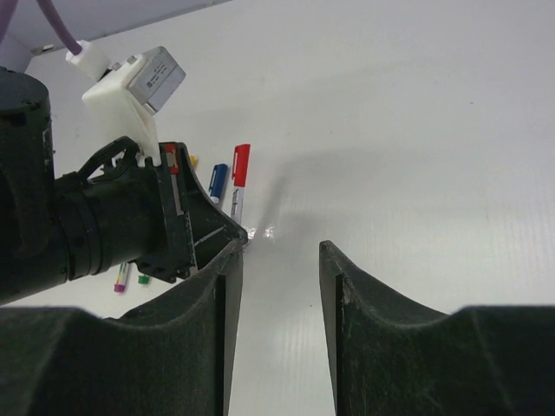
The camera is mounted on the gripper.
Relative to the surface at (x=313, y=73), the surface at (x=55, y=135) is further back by 5.6 in.
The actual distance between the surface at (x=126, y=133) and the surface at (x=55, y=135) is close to 16.8 in.
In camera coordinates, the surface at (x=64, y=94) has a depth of 22.7 in.
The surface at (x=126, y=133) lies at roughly 8.4 in from the camera.
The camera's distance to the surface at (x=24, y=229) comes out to 6.4 in.
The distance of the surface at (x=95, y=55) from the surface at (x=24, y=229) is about 4.7 in.
